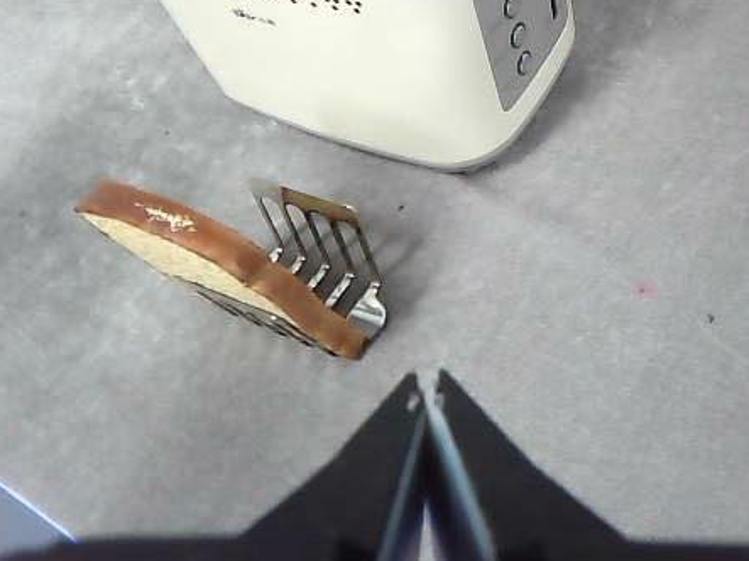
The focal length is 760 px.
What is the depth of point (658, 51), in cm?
49.1
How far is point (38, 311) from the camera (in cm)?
50.9
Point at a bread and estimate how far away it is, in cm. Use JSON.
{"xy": [186, 245], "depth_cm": 31.5}
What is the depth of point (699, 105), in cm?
45.9
